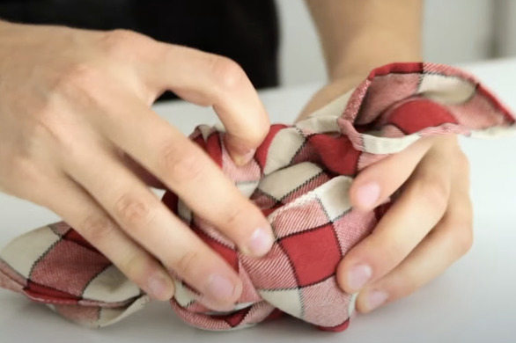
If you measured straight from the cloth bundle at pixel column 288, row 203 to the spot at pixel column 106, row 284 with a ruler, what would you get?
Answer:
~11.4 cm
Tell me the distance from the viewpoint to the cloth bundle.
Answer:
~56.7 cm
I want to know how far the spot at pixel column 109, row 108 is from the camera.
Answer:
~55.4 cm
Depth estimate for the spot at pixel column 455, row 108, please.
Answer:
~58.0 cm
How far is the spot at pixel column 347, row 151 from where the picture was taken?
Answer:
~58.1 cm
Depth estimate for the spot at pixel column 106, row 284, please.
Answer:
~59.4 cm
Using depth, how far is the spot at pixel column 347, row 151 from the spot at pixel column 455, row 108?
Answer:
~6.2 cm
